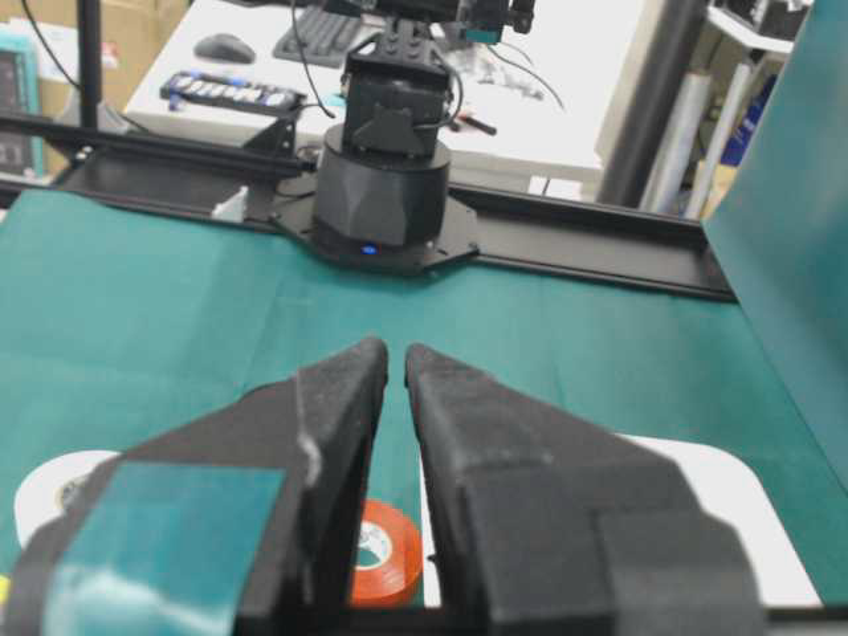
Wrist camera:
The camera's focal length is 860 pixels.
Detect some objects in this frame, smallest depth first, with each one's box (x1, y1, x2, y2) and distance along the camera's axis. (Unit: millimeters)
1. orange tape roll: [351, 500, 423, 607]; 492 mm
2. black computer mouse: [193, 33, 256, 64]; 1472 mm

